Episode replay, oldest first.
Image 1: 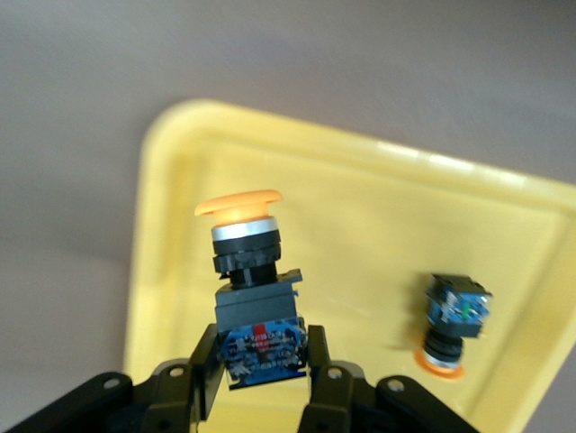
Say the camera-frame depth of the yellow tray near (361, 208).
10 in
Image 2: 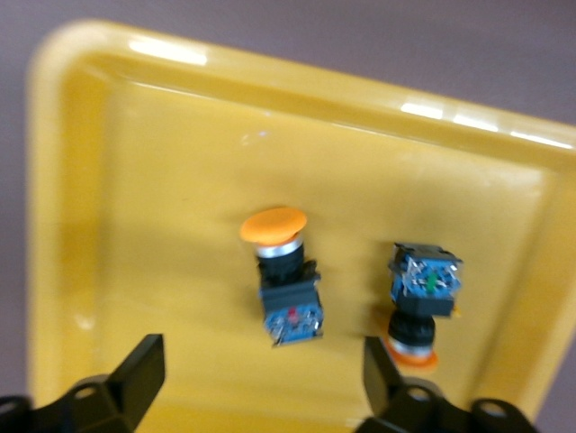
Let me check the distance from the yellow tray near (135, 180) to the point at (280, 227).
4 in
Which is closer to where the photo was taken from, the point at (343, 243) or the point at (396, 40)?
the point at (396, 40)
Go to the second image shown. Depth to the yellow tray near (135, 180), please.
8 in
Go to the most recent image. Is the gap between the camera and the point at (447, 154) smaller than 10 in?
yes
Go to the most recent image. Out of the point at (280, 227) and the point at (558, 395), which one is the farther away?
the point at (558, 395)
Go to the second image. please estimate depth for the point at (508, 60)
8 in
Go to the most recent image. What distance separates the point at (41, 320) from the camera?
8 in
